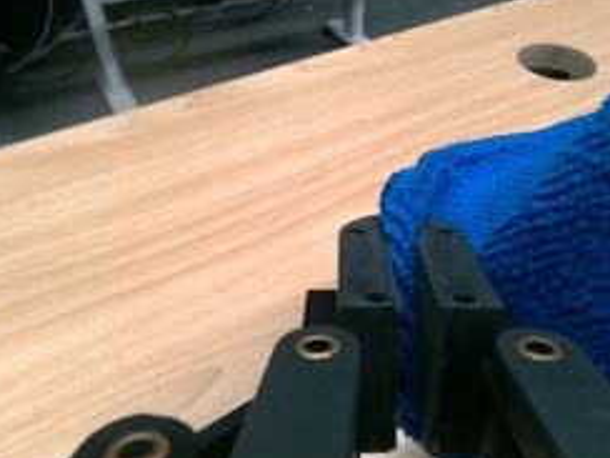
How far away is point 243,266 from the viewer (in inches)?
8.73

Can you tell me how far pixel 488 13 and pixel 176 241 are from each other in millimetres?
292

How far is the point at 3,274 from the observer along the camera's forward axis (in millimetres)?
224

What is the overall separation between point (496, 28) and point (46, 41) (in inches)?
62.49

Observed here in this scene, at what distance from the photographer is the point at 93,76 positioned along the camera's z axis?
5.247 feet

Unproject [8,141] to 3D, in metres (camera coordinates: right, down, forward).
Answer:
(-0.725, -0.215, 1.384)

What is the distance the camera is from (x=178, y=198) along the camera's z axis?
0.253m

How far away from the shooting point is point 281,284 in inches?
8.45

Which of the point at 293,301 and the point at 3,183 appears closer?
the point at 293,301

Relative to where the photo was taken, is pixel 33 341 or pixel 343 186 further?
pixel 343 186

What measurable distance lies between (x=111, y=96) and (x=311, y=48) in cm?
62.5

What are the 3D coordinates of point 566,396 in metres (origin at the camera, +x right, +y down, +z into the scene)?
(0.029, 0.019, 0.058)

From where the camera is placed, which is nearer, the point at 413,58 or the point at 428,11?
the point at 413,58

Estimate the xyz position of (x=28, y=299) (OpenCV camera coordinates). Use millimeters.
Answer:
(-105, 27, 214)

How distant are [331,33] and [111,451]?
183.9cm

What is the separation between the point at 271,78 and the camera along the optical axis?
0.327 metres

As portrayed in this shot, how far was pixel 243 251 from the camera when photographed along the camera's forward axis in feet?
0.748

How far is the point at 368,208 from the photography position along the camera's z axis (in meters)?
0.243

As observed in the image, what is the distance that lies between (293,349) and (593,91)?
1.023 feet

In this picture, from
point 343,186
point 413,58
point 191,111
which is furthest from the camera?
point 413,58

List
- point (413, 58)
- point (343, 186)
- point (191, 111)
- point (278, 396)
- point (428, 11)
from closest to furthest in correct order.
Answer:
point (278, 396) → point (343, 186) → point (191, 111) → point (413, 58) → point (428, 11)

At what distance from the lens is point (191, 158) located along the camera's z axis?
274mm

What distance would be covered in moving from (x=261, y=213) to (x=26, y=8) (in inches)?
66.75
